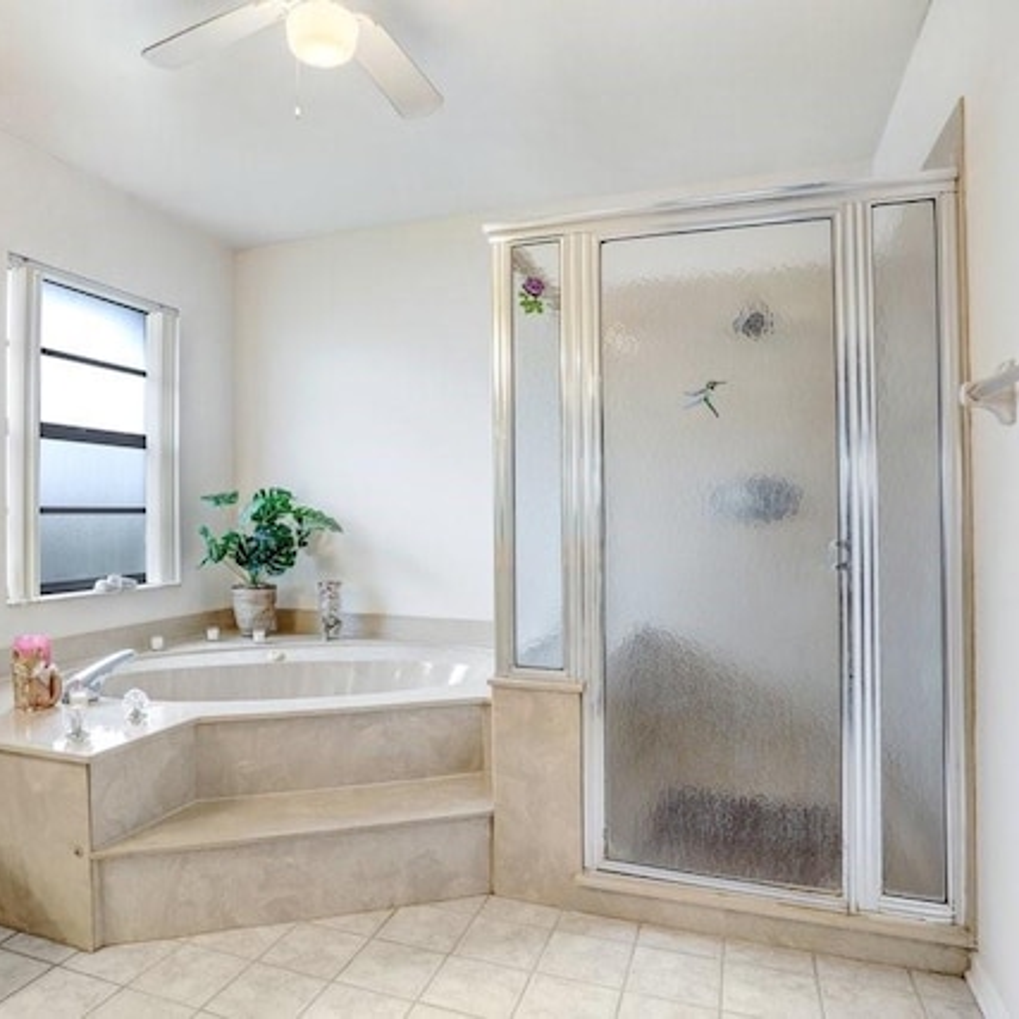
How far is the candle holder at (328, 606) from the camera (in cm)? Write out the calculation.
Opposite edges: (329, 579), (331, 639)
Actual span ~ 29.0 cm
Apparent span = sqrt((331 - 329)**2 + (639 - 579)**2) = 60 px
Focal length ~ 740 px
Distance from the camera = focal length * actual span / apparent span = 740 * 29.0 / 60 = 357.7 cm
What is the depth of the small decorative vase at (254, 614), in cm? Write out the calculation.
Opposite edges: (248, 585), (248, 636)
Actual span ~ 24.7 cm
Apparent span = 636 - 585 = 51 px
Distance from the camera = focal length * actual span / apparent span = 740 * 24.7 / 51 = 358.4 cm
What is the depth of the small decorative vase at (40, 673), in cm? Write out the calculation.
Opposite edges: (34, 634), (39, 711)
Actual span ~ 24.7 cm
Apparent span = sqrt((39 - 34)**2 + (711 - 634)**2) = 77 px
Distance from the camera = focal length * actual span / apparent span = 740 * 24.7 / 77 = 237.4 cm
